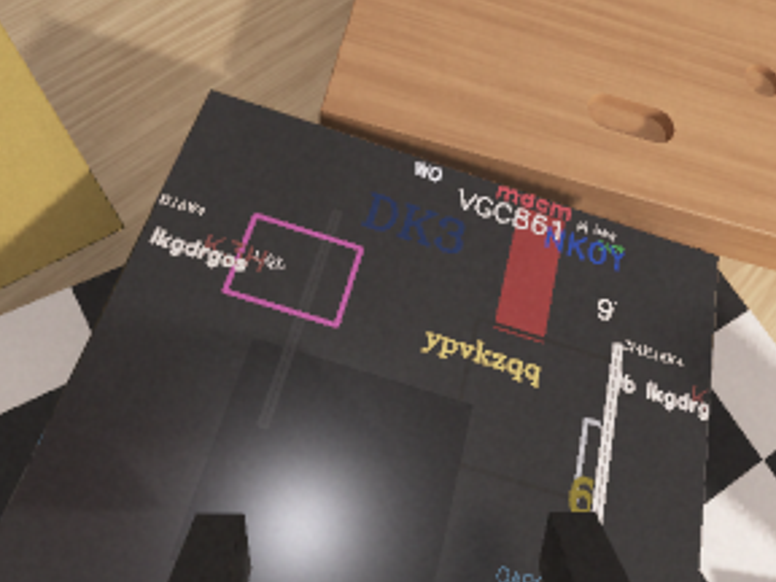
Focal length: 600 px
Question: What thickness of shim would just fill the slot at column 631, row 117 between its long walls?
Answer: 14 millimetres

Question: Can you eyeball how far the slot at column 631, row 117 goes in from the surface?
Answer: 5 millimetres

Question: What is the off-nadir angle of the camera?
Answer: 23°

